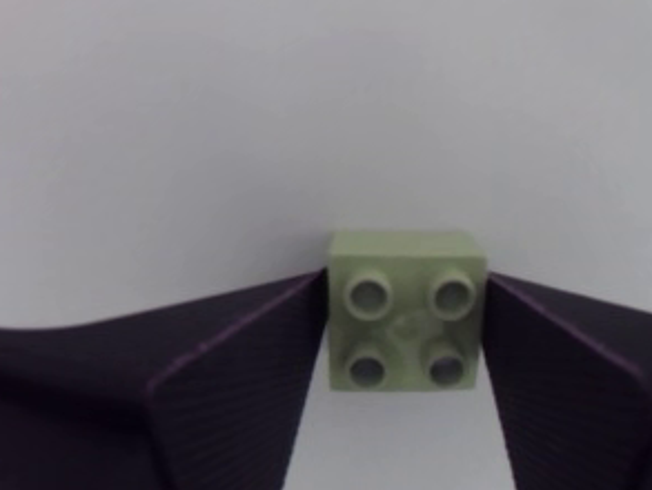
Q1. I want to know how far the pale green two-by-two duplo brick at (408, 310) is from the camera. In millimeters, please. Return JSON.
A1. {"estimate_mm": 93}

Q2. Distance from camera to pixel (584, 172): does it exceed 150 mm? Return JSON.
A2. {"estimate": false}

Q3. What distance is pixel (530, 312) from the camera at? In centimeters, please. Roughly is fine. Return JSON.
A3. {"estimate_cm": 7}

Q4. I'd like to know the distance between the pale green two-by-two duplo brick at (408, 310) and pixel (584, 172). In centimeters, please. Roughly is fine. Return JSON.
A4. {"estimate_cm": 6}

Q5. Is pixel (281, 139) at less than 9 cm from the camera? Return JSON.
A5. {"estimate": false}

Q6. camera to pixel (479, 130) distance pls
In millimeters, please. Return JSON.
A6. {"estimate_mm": 107}

